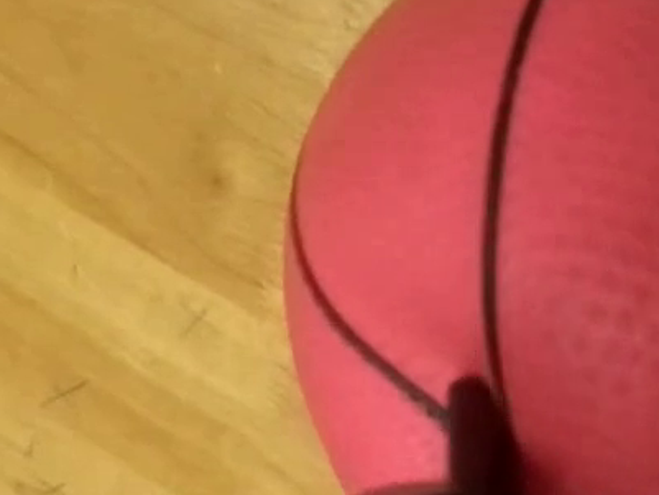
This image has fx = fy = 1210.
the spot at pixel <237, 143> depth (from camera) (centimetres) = 33.9
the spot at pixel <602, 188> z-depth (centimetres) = 14.3
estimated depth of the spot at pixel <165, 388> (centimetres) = 38.1
